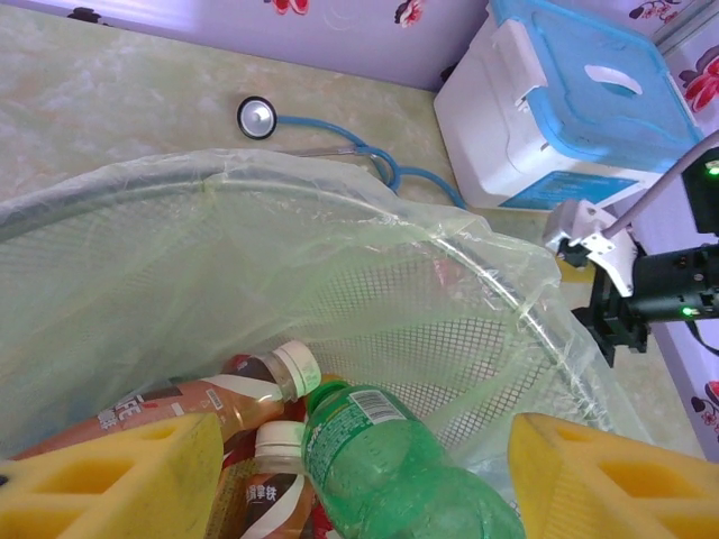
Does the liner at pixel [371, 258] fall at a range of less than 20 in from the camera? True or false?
true
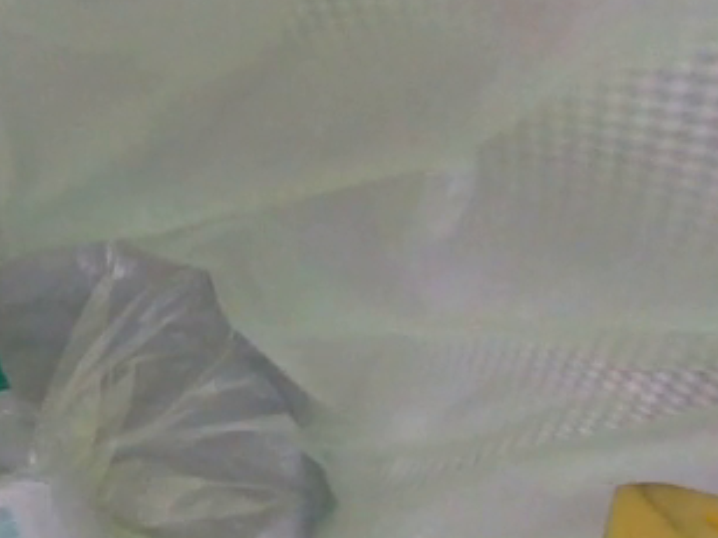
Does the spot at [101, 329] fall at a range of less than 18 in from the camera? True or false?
true
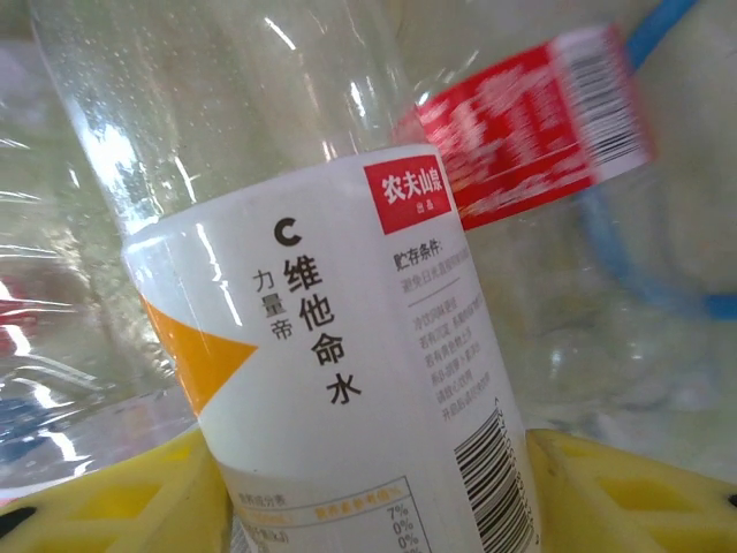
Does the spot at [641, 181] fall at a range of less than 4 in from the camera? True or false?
false
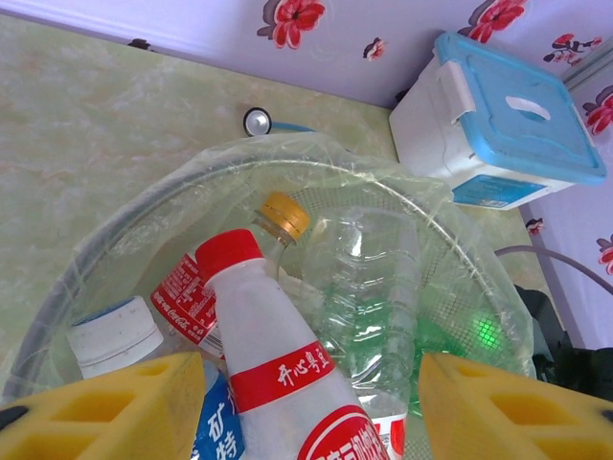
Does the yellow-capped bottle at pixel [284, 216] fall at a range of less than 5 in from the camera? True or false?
false
